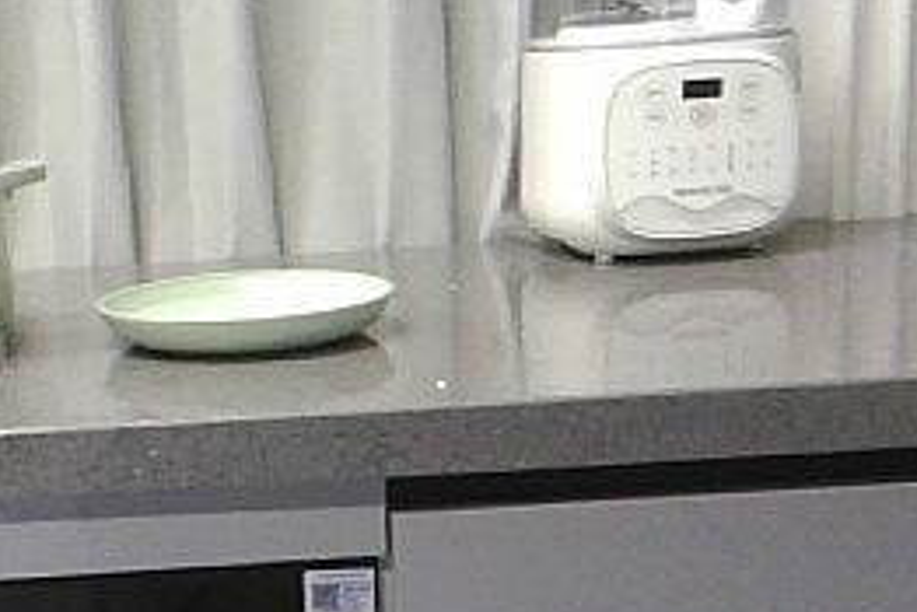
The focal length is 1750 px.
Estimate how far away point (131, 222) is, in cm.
154.4
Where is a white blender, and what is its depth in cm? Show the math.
Location: (663, 54)
Opposite edges: (530, 10), (785, 10)
Size in pixels = 785 - 530 = 255 px
Actual size ~ 20.9 cm
Depth = focal length * actual size / size in pixels = 1750 * 20.9 / 255 = 143.4 cm
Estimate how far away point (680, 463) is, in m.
0.959
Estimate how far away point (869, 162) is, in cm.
152.5
